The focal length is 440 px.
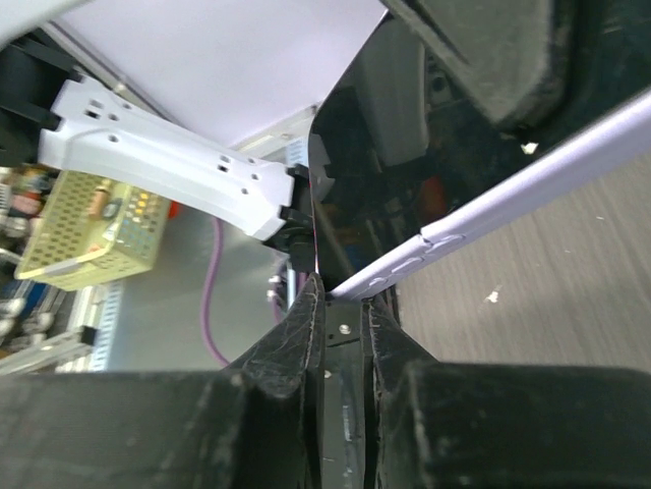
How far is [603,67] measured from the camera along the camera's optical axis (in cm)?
6.2

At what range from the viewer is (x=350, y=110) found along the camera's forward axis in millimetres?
151

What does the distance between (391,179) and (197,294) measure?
58.3 centimetres

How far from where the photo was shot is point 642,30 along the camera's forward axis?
0.06m

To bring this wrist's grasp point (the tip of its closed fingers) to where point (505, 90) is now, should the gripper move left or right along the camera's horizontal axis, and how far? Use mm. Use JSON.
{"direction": "right", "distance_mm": 23}

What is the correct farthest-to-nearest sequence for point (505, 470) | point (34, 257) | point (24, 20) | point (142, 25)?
point (34, 257)
point (142, 25)
point (24, 20)
point (505, 470)

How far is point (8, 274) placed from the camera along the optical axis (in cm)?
245.4

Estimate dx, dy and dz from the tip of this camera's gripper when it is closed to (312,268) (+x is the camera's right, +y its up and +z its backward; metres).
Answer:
(-0.019, -0.007, -0.310)

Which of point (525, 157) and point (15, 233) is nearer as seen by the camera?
point (525, 157)

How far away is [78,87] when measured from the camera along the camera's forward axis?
34.8 cm

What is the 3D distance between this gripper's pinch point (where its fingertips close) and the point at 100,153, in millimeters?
284

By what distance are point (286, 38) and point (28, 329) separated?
8.147 feet

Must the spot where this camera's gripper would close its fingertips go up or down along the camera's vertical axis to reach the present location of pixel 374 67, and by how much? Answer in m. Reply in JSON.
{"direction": "up", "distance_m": 0.074}

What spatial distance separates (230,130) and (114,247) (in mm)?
273

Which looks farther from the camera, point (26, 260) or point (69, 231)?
point (69, 231)

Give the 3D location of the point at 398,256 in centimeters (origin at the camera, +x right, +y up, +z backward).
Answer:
(1.9, -0.3, -11.1)

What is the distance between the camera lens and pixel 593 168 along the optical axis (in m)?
0.07

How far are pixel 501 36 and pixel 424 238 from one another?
4.6cm

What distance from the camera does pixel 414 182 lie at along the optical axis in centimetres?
11.0

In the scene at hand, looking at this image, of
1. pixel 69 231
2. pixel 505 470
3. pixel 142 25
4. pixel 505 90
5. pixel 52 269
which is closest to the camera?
pixel 505 470

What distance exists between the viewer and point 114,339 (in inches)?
28.12

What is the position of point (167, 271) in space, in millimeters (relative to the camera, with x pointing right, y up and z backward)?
(-253, -43, -726)

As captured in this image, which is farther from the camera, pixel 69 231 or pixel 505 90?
pixel 69 231

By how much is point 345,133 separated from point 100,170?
0.28 m

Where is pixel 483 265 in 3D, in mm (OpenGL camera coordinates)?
(166, -22, -449)

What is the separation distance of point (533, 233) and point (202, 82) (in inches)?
20.73

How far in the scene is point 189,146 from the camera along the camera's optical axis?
1.254ft
